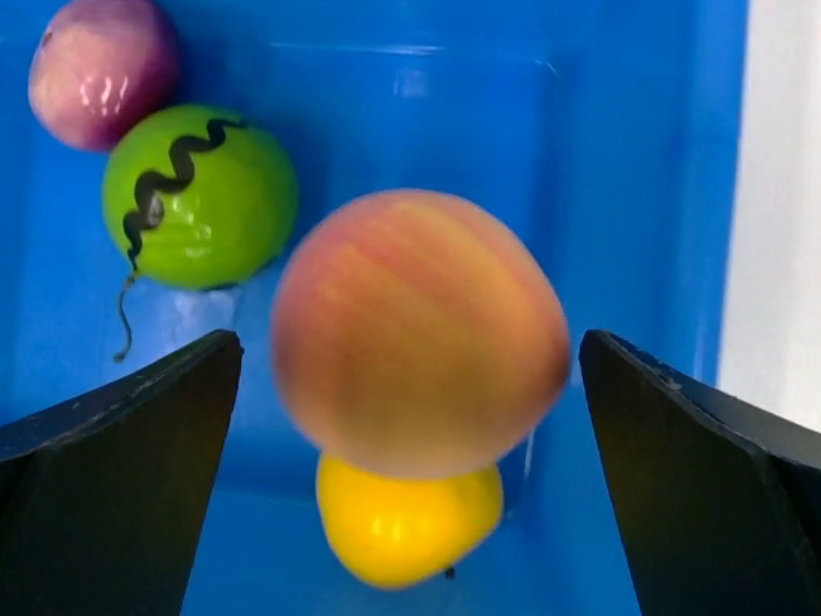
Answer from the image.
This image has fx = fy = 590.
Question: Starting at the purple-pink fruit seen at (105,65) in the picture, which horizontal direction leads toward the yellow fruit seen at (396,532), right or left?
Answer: right

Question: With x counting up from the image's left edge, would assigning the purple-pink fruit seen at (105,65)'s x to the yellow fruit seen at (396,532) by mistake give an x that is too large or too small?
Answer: too small

